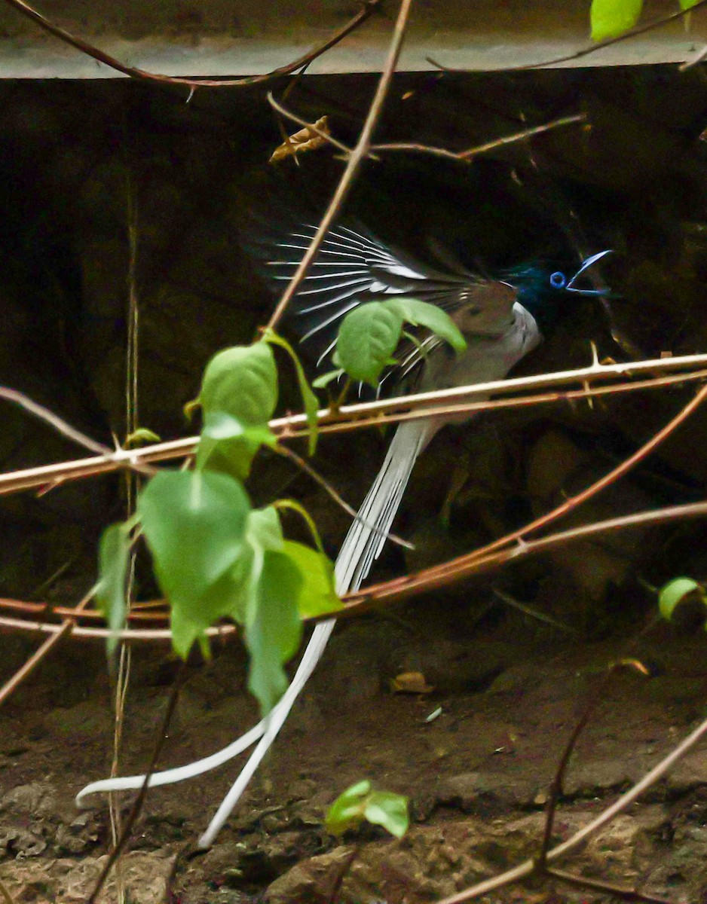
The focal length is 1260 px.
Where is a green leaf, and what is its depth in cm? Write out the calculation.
Location: (197, 547)
Opposite edges: (190, 471), (203, 633)
Apparent span = √((203 - 190)² + (633 - 471)²) = 163 px
Physical span ≈ 8.8 cm
Distance = focal length × physical span / apparent span = 1260 × 8.8 / 163 = 68.0 cm
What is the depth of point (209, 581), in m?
0.675
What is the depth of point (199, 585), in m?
0.676
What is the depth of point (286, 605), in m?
0.709
